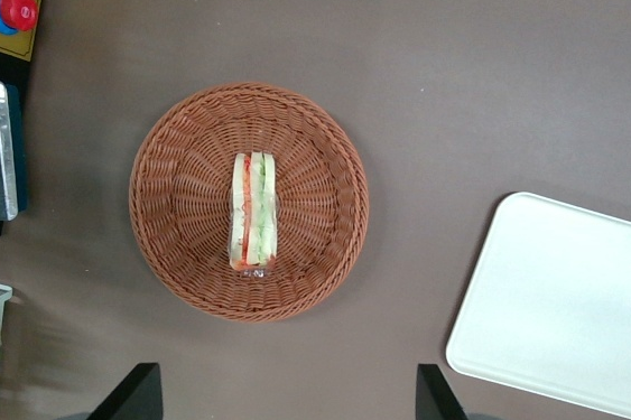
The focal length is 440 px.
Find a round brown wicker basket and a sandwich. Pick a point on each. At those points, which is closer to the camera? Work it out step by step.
Round brown wicker basket: pixel (166, 226), depth ≈ 56.5 cm
Sandwich: pixel (252, 210), depth ≈ 49.4 cm
Compare the depths: 49.4 < 56.5
Answer: sandwich
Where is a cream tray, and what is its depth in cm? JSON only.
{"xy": [580, 305], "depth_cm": 58.7}
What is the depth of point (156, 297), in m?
0.61
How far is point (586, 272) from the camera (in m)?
0.58
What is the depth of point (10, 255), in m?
0.61
